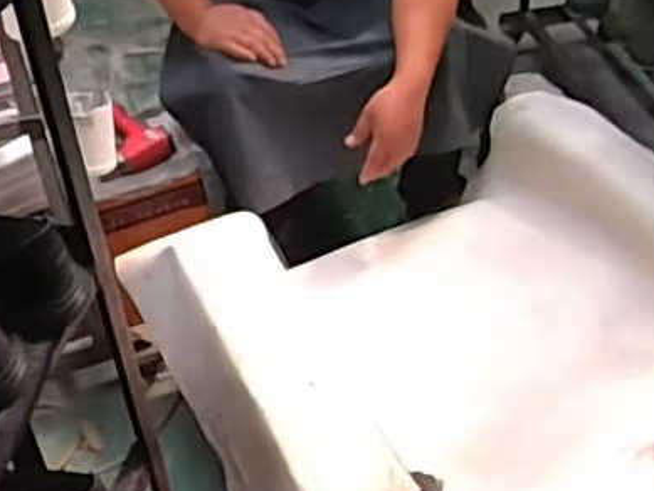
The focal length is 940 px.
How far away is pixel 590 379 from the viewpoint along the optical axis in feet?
4.225

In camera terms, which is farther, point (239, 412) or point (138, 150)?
point (138, 150)

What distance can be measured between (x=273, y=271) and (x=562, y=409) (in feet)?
1.510

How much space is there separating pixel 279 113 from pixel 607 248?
0.551 m

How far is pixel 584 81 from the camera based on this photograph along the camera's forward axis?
2.167 meters

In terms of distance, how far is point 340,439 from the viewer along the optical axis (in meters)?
1.131

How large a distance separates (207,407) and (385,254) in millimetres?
415

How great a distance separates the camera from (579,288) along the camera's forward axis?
1.420 m

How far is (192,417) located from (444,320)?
1.408 feet

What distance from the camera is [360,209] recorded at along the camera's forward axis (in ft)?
6.377

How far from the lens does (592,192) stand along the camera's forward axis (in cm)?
148.5

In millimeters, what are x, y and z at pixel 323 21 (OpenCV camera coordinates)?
(-7, -377, 1606)

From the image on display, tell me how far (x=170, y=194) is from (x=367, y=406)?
58.4cm

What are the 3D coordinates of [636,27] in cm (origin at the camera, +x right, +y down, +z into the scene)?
(55.3, -38.9, 174.7)

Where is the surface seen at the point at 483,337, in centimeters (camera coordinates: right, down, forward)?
(22.3, 13.2, 136.0)

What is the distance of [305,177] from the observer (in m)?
1.609

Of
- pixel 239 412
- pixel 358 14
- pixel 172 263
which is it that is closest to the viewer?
pixel 239 412

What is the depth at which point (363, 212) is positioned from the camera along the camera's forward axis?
6.367 ft

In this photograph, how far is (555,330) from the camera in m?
1.367

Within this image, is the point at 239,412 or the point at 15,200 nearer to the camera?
the point at 239,412

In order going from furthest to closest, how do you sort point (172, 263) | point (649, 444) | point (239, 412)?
point (172, 263) → point (239, 412) → point (649, 444)

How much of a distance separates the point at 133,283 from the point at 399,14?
591 mm

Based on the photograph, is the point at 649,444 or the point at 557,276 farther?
the point at 557,276
